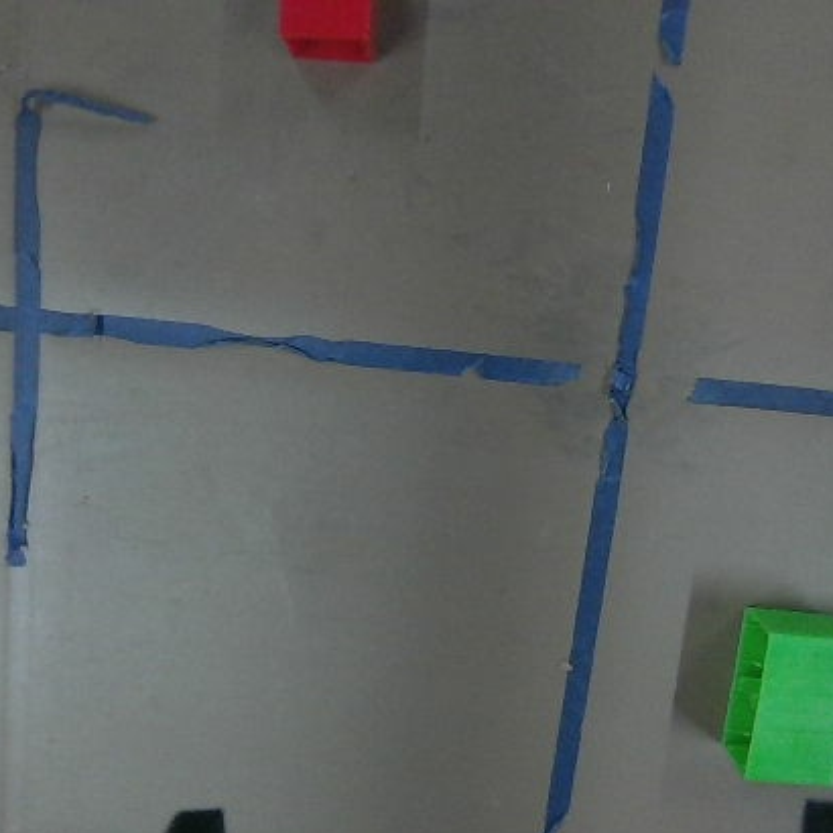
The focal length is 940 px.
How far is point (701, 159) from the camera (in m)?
0.359
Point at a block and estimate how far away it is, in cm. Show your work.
Pixel: (797, 730)
Edge pixels: (797, 783), (826, 615)
Apparent size = sqrt((826 - 797)^2 + (783 - 615)^2) = 170 px
Actual size ≈ 6.8 cm
Distance = focal length * actual size / apparent size = 940 * 6.8 / 170 = 37.6 cm
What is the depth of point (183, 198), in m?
0.364
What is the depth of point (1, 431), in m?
0.383
